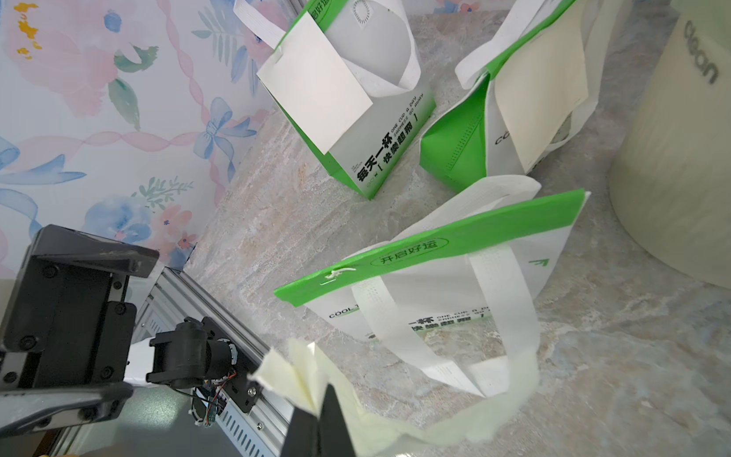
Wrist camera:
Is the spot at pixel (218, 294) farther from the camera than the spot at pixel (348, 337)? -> yep
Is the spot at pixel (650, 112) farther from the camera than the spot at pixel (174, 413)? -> nope
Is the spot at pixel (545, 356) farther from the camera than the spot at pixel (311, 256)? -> nope
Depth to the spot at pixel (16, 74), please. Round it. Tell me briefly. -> I'd estimate 15 inches.
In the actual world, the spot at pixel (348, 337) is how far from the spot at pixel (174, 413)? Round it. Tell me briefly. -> Estimated: 15 inches.
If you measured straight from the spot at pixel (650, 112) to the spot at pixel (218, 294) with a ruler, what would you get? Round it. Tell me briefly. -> It's about 27 inches.
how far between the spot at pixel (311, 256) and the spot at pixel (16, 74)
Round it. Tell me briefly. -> Estimated: 21 inches.
